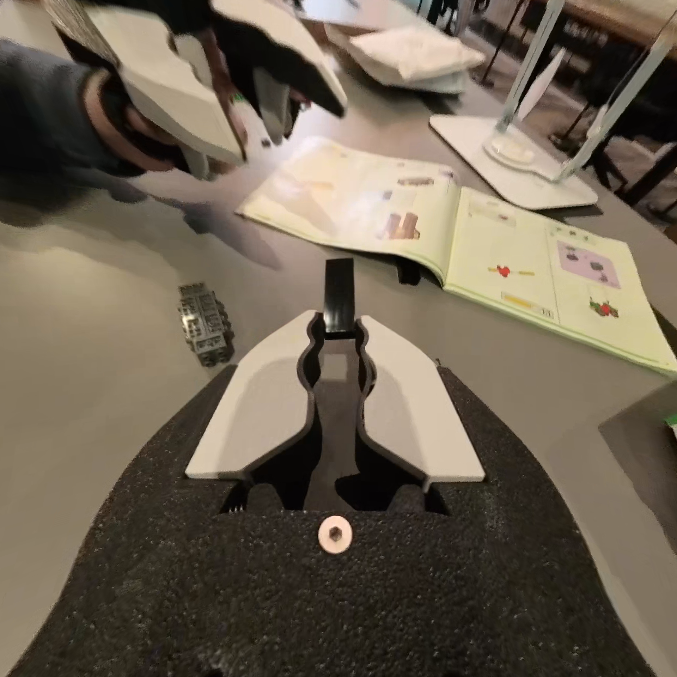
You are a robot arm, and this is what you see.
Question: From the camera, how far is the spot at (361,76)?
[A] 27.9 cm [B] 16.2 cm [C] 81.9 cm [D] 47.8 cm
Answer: [D] 47.8 cm

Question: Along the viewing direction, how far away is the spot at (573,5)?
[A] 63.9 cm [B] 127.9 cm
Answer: [B] 127.9 cm

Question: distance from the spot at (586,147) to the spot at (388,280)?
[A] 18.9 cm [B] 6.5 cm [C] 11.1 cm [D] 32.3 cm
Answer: [D] 32.3 cm

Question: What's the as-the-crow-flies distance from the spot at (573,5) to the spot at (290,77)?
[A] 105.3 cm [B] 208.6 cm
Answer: [B] 208.6 cm

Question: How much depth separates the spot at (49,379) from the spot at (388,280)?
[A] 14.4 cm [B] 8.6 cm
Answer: [B] 8.6 cm

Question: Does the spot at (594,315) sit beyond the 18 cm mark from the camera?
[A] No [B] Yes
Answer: [B] Yes

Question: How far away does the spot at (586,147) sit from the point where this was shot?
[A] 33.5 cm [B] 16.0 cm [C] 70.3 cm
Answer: [A] 33.5 cm

